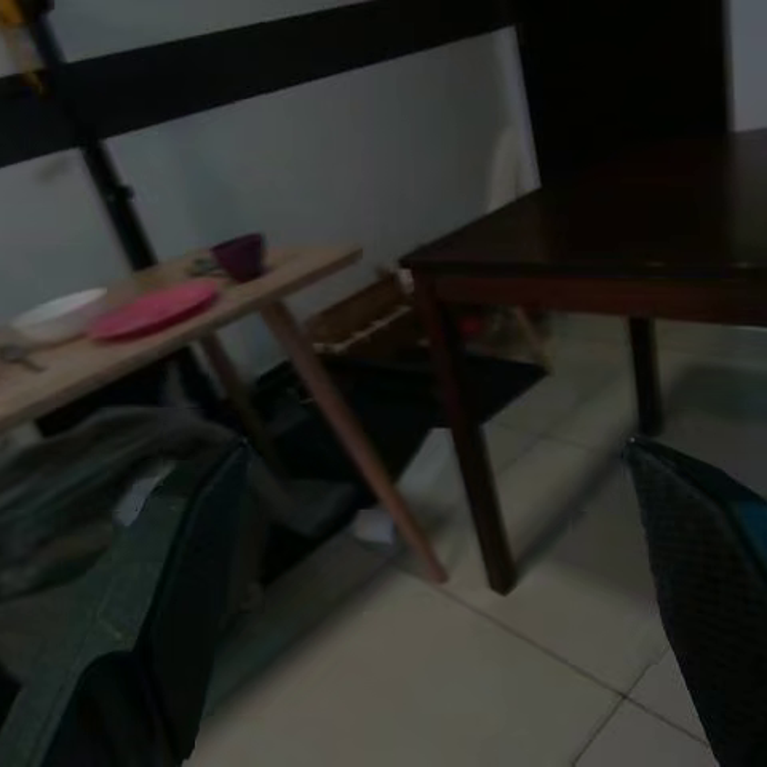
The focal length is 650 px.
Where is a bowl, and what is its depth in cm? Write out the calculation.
Pixel: (64, 318)
Opposite edges: (19, 333), (103, 305)
Apparent size = √((103 − 19)² + (333 − 305)²) = 89 px
True size ≈ 12.6 cm
Depth = focal length × true size ÷ apparent size = 650 × 12.6 ÷ 89 = 92.0 cm
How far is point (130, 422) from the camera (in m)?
1.20
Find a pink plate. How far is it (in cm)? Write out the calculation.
Pixel: (173, 304)
Opposite edges: (91, 337), (217, 286)
Apparent size = √((217 − 91)² + (337 − 286)²) = 136 px
True size ≈ 18.8 cm
Depth = focal length × true size ÷ apparent size = 650 × 18.8 ÷ 136 = 89.9 cm
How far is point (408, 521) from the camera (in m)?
1.12
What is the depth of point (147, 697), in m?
0.07
